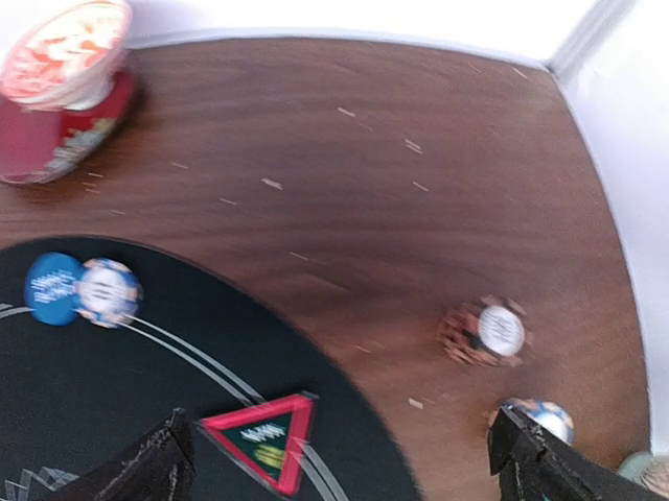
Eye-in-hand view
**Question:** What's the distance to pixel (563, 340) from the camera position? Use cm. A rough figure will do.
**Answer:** ~23 cm

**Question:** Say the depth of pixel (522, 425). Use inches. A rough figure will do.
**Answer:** ~3 in

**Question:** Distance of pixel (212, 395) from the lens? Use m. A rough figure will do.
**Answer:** ~0.19 m

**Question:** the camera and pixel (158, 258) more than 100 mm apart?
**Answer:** yes

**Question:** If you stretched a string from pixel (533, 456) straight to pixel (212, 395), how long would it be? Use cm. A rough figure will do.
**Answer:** ~17 cm

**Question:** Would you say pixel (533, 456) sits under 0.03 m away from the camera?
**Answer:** no

